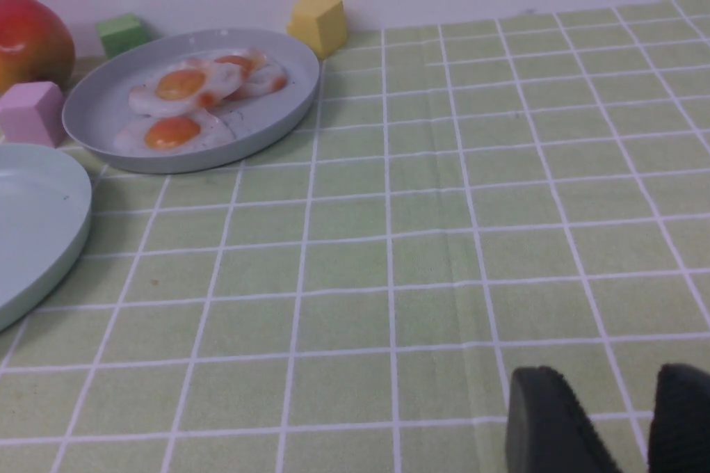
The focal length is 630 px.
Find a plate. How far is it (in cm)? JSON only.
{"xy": [260, 119], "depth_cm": 44.2}
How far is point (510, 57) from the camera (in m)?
0.48
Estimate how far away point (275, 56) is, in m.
0.51
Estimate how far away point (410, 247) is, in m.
0.34
